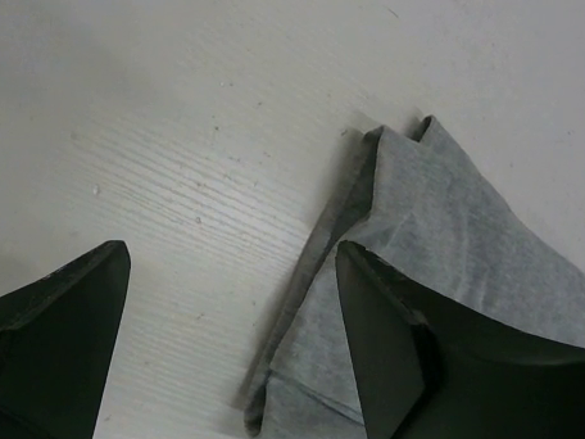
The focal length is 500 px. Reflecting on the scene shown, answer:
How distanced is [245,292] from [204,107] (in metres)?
0.093

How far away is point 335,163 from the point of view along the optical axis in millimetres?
280

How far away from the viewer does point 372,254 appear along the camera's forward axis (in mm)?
131

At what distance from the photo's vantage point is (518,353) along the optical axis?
0.068 m

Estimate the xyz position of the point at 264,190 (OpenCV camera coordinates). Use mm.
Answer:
(-14, -15, 255)

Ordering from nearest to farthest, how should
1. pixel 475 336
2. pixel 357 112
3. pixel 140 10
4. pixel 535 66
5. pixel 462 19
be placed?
pixel 475 336, pixel 140 10, pixel 357 112, pixel 462 19, pixel 535 66

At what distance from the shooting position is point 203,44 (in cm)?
23.8

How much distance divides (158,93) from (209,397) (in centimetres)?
14.5

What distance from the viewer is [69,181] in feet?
0.670

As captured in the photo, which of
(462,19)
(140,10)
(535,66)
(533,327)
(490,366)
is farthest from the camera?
(535,66)

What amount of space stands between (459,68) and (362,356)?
27.1 centimetres

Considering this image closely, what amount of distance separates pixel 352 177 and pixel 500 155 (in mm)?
134

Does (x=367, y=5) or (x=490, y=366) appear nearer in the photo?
(x=490, y=366)

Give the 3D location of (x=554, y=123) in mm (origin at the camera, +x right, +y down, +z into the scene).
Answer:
(199, -73, 395)

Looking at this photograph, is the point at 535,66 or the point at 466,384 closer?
the point at 466,384

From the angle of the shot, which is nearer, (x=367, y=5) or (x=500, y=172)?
(x=367, y=5)

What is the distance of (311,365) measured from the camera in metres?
0.248

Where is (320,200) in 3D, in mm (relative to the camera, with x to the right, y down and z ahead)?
(14, -10, 274)

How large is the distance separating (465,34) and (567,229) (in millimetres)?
171

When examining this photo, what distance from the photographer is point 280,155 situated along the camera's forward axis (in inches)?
10.26

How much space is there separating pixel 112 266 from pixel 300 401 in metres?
0.148

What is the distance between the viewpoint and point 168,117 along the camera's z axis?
22.8cm

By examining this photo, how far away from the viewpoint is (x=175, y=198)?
23.0cm
